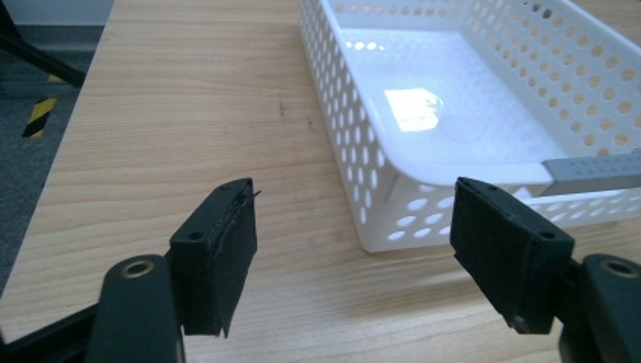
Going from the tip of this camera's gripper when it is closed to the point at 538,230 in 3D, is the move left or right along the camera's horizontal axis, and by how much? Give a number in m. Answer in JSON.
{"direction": "right", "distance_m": 0.037}

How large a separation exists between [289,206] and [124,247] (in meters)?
0.093

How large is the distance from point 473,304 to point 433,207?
69 mm

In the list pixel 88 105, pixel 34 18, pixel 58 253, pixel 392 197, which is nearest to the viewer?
pixel 392 197

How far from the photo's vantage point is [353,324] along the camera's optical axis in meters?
0.164

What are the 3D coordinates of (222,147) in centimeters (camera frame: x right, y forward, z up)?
(-6.9, 23.0, 2.4)

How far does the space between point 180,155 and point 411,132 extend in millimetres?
174

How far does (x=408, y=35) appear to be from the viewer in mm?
366

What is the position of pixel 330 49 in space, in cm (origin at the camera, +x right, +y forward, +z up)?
(0.6, 20.1, 8.1)

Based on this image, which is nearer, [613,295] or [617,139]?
[613,295]

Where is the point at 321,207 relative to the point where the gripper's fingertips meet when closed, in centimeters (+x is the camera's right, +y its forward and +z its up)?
(-0.9, 9.4, -0.9)

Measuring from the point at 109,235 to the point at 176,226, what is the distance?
3.5 centimetres

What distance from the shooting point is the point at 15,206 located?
0.840 meters

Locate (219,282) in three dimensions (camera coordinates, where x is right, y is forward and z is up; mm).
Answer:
(-22, 70, -22)

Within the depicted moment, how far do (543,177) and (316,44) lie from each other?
175mm

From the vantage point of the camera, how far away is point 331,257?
7.33 inches

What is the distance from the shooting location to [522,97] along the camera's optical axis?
0.303m

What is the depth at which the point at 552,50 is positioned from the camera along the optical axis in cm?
27.3

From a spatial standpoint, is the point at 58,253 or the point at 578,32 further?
the point at 578,32

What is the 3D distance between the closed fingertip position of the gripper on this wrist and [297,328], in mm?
82

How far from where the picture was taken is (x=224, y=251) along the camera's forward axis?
0.073m

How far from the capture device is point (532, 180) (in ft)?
0.425

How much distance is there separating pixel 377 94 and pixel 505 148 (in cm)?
11.4

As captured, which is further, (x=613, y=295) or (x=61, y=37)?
(x=61, y=37)

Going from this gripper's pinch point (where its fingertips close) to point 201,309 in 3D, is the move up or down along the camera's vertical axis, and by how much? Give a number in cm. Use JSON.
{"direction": "down", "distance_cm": 1.9}

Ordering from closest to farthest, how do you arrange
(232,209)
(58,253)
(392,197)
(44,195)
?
(232,209) → (392,197) → (58,253) → (44,195)

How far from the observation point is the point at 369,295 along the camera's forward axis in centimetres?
17.5
